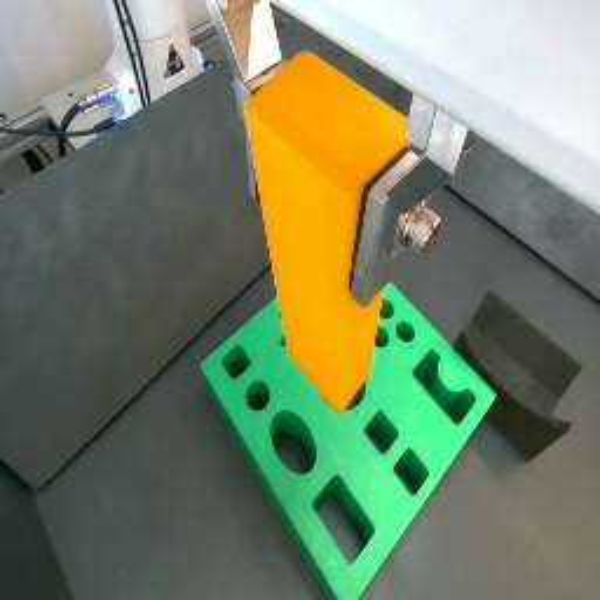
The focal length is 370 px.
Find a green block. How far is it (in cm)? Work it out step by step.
Pixel: (326, 460)
Endpoints: (270, 488), (439, 336)
Size in pixels = √((439 - 270)² + (488 - 336)²) = 227 px
Actual size ≈ 22.6 cm
Distance from the camera = focal length · actual size / size in pixels = 370 · 22.6 / 227 = 36.8 cm
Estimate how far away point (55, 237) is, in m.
0.378
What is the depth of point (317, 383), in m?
0.236
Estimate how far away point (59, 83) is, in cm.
76.7
